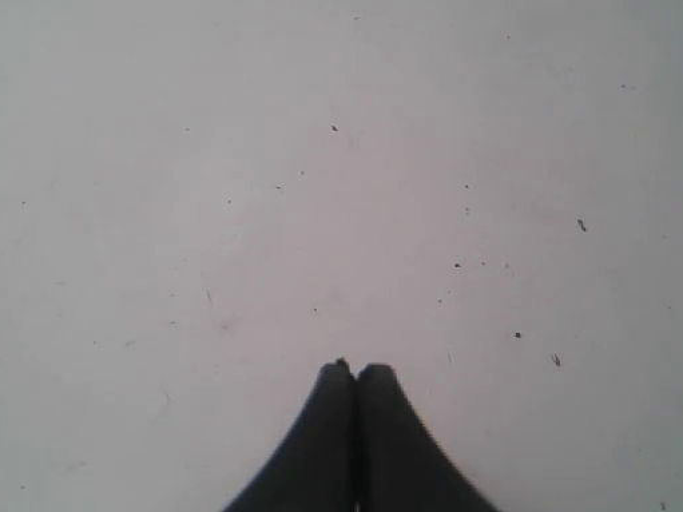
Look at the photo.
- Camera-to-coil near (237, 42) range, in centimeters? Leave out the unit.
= Not found.
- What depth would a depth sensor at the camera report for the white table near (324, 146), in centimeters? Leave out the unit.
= 34.7
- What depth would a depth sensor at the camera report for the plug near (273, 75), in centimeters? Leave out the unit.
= No plug in view.
